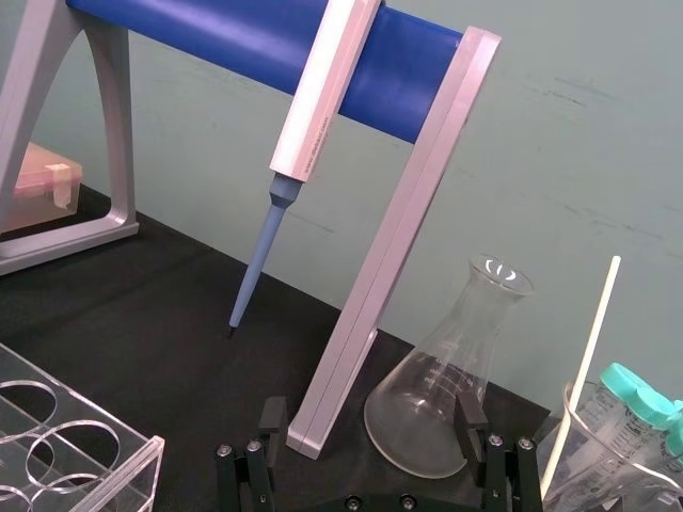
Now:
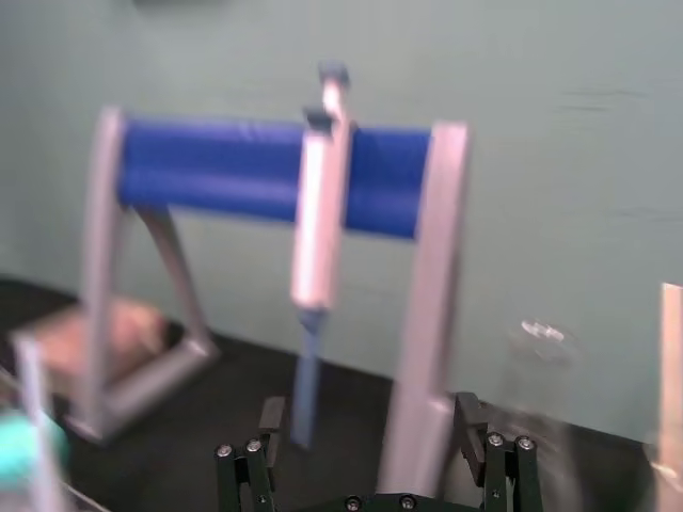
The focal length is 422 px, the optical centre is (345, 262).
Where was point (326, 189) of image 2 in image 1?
[340, 54]
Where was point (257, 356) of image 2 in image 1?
[184, 247]
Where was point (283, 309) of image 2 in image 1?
[210, 218]
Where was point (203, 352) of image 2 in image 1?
[122, 221]
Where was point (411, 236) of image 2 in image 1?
[412, 138]
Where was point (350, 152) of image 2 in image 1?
[371, 29]
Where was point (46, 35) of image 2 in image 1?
out of view
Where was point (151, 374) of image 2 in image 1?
[58, 231]
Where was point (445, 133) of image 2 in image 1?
[477, 40]
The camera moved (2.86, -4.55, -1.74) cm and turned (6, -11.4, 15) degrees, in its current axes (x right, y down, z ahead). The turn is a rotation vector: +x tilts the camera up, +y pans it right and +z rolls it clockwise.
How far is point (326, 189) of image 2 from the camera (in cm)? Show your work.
Same point in image 1: (340, 54)
Lens distortion: small
With the camera's turn undone = (340, 54) rotated by (-6, 11.4, -15) degrees = (376, 102)
Disparity in y = 102 − 189 = -87 px
Pixels from centre = 102 − 262 = -160 px
Depth = (focal length × move down − pixels from centre × move ahead) / disparity = (422 × (-4.55) − (-160) × (-1.74)) / (-87) = (-1920.1 − 278.4) / (-87) = -2198.5 / (-87) = 25.3 cm
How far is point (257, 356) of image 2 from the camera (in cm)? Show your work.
Same point in image 1: (184, 247)
Lens distortion: small
With the camera's turn undone = (184, 247) rotated by (-6, 11.4, -15) degrees = (280, 320)
Disparity in y = 320 − 356 = -36 px
Pixels from centre = 320 − 262 = 58 px
Depth = (focal length × move down − pixels from centre × move ahead) / disparity = (422 × (-4.55) − 58 × (-1.74)) / (-36) = (-1920.1 − (-100.92)) / (-36) = -1819.18 / (-36) = 50.5 cm
